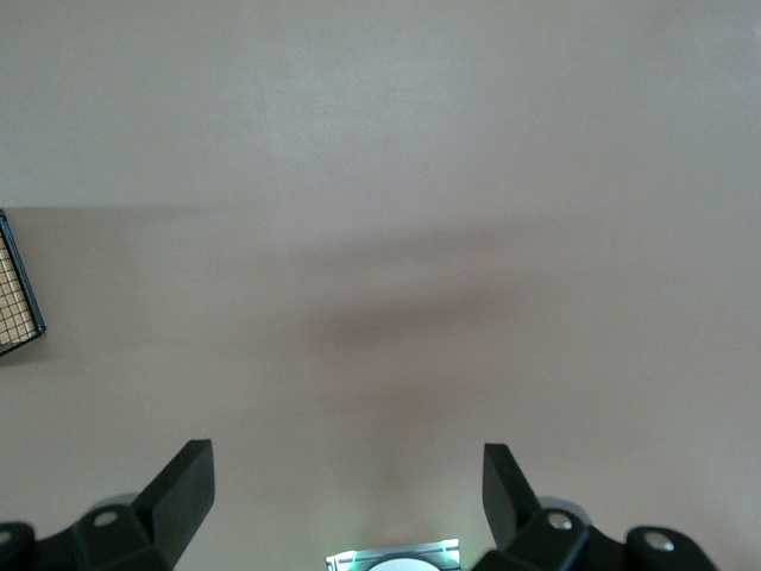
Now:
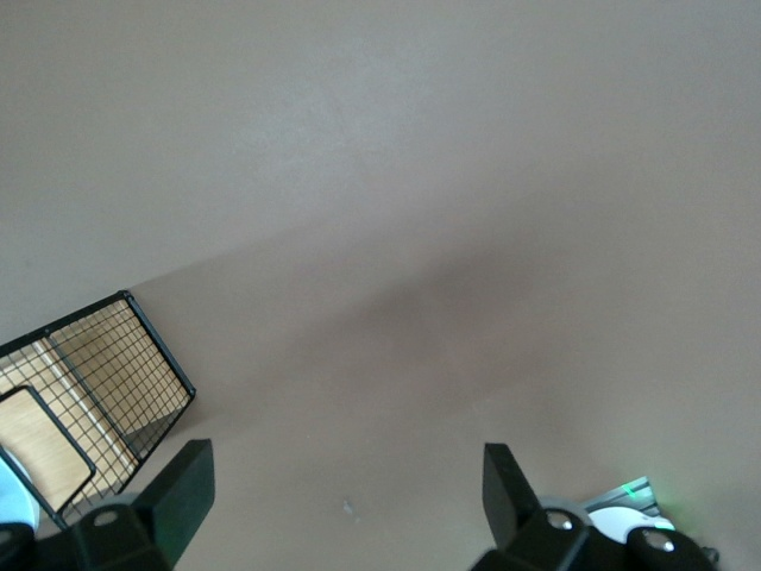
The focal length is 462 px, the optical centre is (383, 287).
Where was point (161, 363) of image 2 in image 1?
[16, 291]
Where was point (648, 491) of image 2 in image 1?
[457, 555]
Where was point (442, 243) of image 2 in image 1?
[327, 268]
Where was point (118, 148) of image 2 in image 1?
[30, 67]
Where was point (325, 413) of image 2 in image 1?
[169, 390]
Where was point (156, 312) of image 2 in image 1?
[26, 240]
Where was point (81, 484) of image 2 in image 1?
out of view
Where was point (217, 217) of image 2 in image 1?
[114, 169]
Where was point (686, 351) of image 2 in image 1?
[525, 439]
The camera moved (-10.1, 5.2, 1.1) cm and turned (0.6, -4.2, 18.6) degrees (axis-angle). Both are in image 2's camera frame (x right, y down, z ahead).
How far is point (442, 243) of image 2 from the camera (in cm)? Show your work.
In image 1: (327, 268)
Lens distortion: small
Corrected for the turn = (327, 268) rotated by (-0.6, 4.2, -18.6) degrees = (358, 286)
Shift in x = 358 - 442 = -84 px
Pixels from centre = 358 - 383 = -25 px
Depth = (focal length · move right - pixels from centre · move ahead) / shift = (462 · (-10.1) - (-25) · 1.1) / (-84) = (-4666.2 - (-27.5)) / (-84) = -4638.7 / (-84) = 55.2 cm
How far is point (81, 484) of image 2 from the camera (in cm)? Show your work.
In image 1: out of view, so can't triangulate
Estimated depth ≈ 42.6 cm
